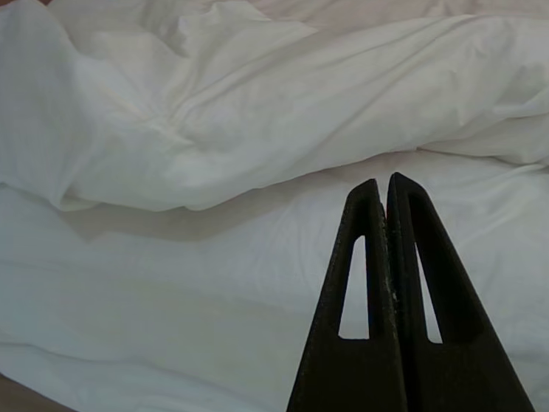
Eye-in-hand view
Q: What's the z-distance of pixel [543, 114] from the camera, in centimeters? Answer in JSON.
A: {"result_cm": 56.0}
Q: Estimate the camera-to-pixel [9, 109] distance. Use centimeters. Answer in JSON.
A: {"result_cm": 51.2}
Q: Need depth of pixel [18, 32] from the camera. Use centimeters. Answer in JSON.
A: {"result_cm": 54.9}
